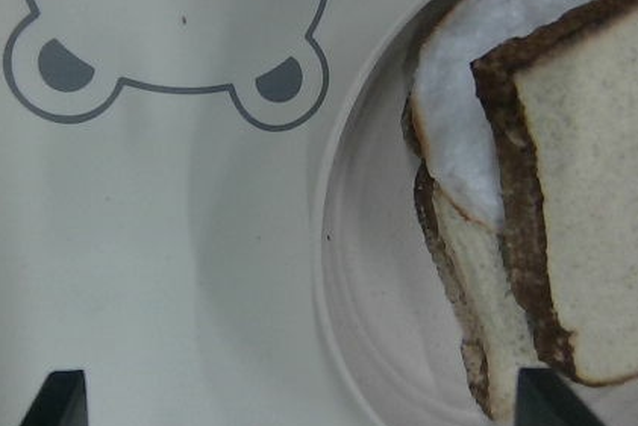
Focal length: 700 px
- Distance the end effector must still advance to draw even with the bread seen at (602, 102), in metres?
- about 0.056m
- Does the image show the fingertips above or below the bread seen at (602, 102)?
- below
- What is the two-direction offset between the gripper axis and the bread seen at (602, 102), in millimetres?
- right: 94mm; up: 61mm
